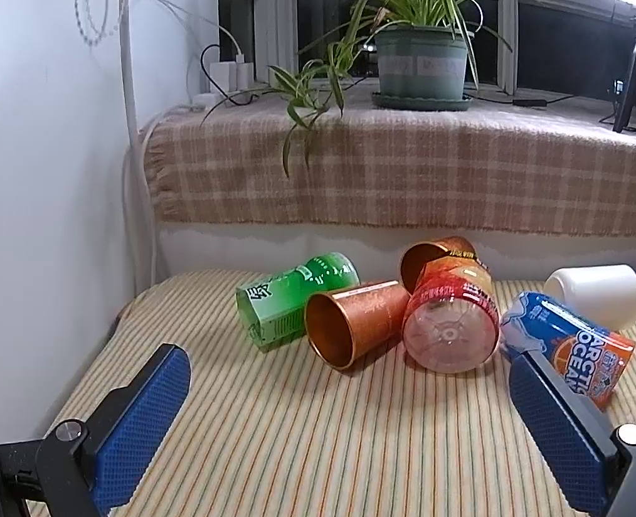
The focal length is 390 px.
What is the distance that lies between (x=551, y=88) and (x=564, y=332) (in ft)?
3.519

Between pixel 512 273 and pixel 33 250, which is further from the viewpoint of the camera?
pixel 512 273

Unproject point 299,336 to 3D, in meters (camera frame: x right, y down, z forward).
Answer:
(-0.019, 0.079, 0.386)

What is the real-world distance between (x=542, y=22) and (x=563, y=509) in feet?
4.135

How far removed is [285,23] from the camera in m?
1.005

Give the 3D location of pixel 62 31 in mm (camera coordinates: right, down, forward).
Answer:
(-288, -242, 301)

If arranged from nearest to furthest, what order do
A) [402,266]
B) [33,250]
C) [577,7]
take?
[33,250]
[402,266]
[577,7]

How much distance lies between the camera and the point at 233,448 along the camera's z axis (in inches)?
10.47

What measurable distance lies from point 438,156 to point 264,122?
208 mm

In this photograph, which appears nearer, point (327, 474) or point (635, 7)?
point (327, 474)

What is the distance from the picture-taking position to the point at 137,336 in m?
0.390

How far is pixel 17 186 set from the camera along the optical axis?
11.45 inches

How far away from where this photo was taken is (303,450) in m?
0.264

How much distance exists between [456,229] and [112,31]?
513 mm

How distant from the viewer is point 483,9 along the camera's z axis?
915 millimetres

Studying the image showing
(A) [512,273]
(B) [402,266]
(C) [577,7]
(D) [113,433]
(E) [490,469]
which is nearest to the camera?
(D) [113,433]

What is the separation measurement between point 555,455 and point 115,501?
10.1 cm

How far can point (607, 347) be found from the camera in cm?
23.9

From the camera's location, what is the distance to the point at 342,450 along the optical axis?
0.862 feet

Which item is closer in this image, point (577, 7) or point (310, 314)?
point (310, 314)

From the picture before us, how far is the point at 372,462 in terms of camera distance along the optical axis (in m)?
0.252

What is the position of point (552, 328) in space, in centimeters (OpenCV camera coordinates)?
(19.6, 6.1, 27.9)

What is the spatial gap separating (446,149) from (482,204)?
82mm
